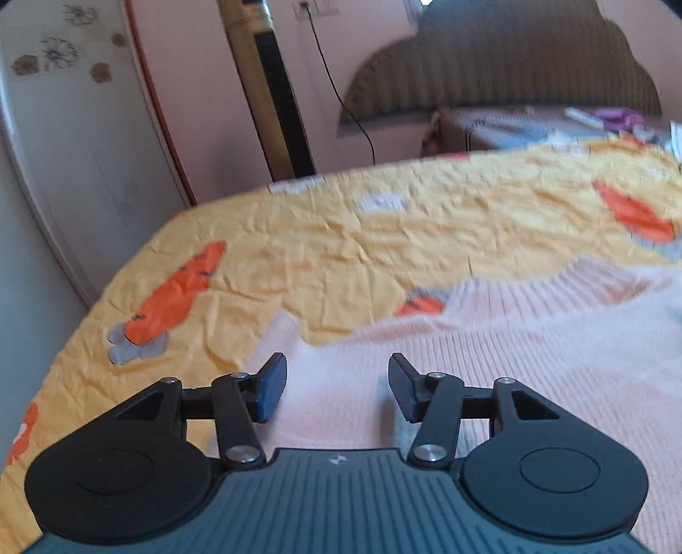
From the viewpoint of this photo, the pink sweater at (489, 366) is 16.6cm away.
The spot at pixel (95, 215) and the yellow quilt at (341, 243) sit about 79.8cm from each other.
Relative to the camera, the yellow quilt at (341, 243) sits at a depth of 34.6cm.
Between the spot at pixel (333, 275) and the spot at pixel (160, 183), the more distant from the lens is the spot at pixel (160, 183).
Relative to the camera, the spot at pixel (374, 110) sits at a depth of 112.4cm.
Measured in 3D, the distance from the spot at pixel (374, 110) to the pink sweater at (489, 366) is 120.8cm.
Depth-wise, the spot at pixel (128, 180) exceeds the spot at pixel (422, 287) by 61.9cm.
